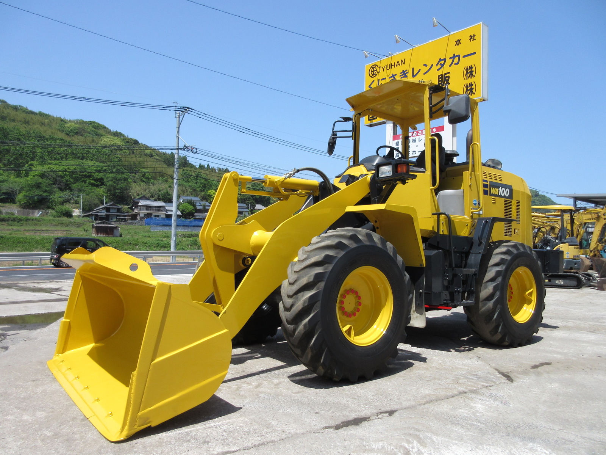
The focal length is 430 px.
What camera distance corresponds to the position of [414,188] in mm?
5371

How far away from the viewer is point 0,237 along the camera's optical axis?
41.4 metres

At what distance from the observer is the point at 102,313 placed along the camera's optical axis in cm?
441

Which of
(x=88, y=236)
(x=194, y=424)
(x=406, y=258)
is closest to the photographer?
(x=194, y=424)

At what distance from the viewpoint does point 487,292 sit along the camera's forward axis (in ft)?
17.8

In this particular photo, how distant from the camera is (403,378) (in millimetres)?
4164

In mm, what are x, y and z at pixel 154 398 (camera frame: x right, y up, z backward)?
(-971, -1120, -2803)

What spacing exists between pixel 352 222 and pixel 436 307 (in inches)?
60.7

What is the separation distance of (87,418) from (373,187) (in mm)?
3516

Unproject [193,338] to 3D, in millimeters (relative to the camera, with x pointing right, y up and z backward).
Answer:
(-785, -791, -3064)

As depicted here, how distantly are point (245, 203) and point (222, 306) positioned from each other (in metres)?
48.3

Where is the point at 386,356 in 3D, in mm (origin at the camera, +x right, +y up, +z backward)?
(806, -1247, -4148)

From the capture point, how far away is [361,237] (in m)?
4.09

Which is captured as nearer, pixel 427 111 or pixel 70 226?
pixel 427 111

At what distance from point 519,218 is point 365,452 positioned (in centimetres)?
556

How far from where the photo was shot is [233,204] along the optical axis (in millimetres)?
4359

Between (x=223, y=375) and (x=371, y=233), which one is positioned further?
(x=371, y=233)

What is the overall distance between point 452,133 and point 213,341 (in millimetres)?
10913

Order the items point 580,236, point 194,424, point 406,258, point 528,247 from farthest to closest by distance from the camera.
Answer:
point 580,236 > point 528,247 > point 406,258 > point 194,424

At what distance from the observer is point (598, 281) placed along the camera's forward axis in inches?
569

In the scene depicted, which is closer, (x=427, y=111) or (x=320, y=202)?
(x=320, y=202)

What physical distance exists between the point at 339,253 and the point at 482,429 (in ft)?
5.63

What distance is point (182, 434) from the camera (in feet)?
9.24
